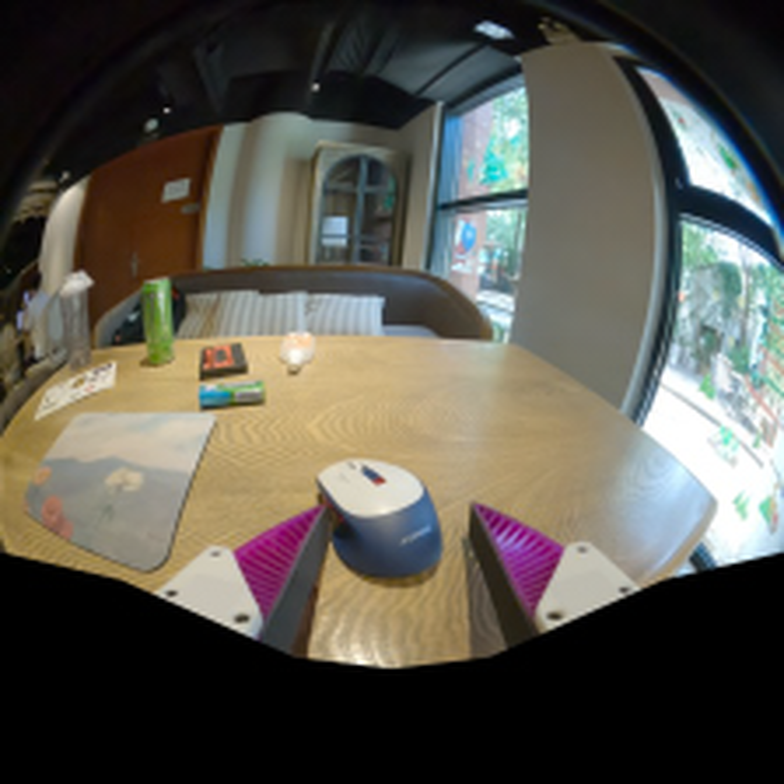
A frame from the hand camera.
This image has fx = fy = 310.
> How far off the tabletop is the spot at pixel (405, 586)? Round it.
0 cm
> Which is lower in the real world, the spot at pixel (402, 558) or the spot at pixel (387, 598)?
the spot at pixel (387, 598)
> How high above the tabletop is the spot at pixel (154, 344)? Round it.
4 cm
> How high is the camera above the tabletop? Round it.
18 cm
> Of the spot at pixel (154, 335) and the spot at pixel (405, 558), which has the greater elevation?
the spot at pixel (154, 335)
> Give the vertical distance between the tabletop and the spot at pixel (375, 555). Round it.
3 cm
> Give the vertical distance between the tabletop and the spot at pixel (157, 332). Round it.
6 cm
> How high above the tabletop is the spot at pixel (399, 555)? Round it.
3 cm
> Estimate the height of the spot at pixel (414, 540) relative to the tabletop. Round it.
4 cm
